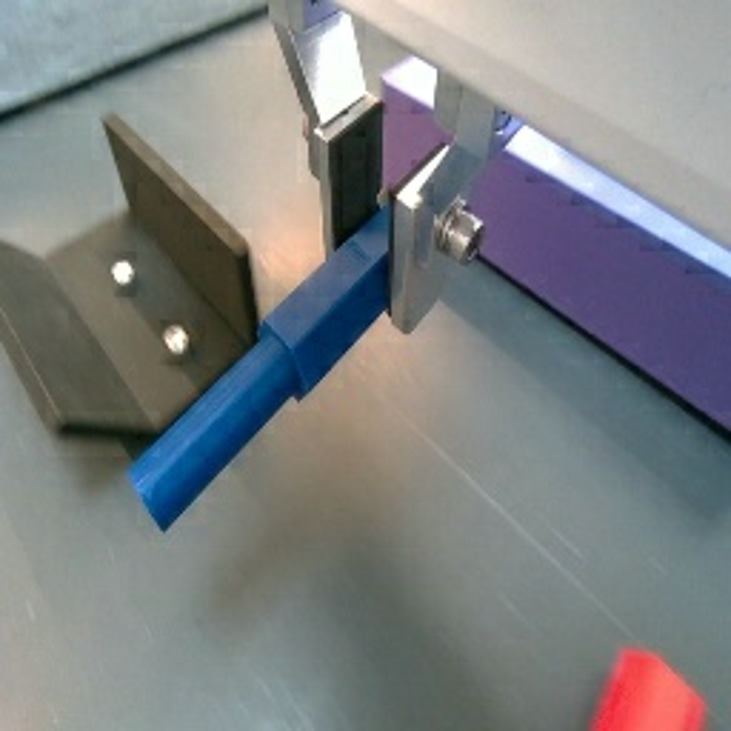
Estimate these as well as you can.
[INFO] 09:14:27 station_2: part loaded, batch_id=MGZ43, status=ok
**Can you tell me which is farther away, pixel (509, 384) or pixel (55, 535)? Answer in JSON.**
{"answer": "pixel (509, 384)"}

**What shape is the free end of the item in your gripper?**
A straight rod

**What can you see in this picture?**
Metal gripper fingers hold a blue piece above a grey surface, with a dark angled bracket on the left, a purple panel on the right and part of a red object in the lower right corner.

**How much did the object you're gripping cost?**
Can't tell from the photo.

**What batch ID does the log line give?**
The batch ID is MGZ43.

